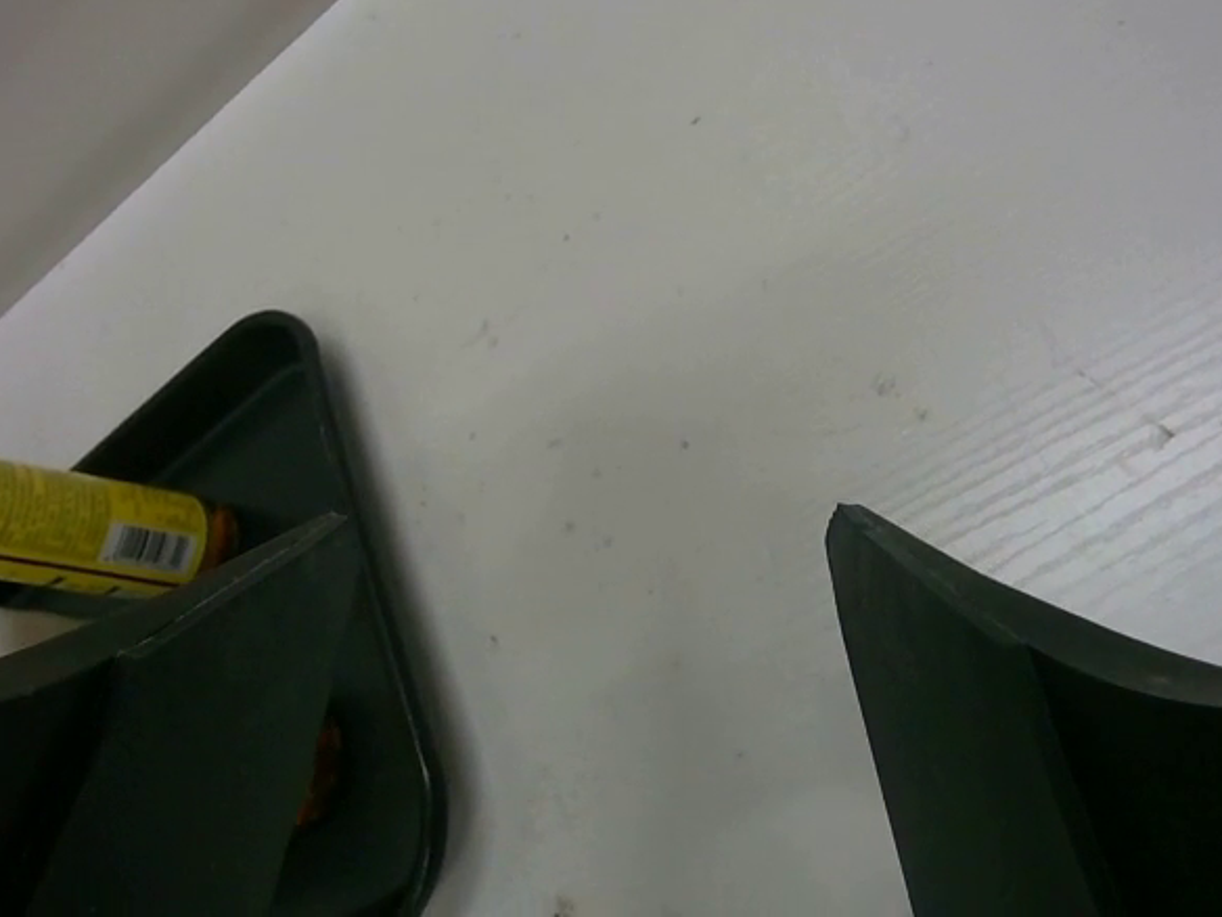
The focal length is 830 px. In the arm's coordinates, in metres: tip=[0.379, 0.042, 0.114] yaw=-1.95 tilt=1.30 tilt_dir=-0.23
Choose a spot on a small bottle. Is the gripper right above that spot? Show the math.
Small bottle: at (74, 530)
Going straight down, the gripper lands at: (773, 604)
Offset right in the picture ≈ -0.220 m
Offset up in the picture ≈ 0.036 m
Picture right, in the arm's axes = (cos(yaw), sin(yaw)) = (cos(-1.95), sin(-1.95)) = (-0.370, -0.929)
Picture up, in the arm's axes = (-sin(yaw), cos(yaw)) = (0.929, -0.370)
Move = offset right × picture right + offset up × picture up = -0.220 × (-0.370, -0.929) + 0.036 × (0.929, -0.370) = (0.115, 0.191) m
New position = tip + move = (0.379, 0.042) + (0.115, 0.191) = (0.494, 0.233) m
Length of the move = √(0.115² + 0.191²) = 0.223 m
Lined up (within 0.02 m)? 0.223 ≥ 0.02, so no
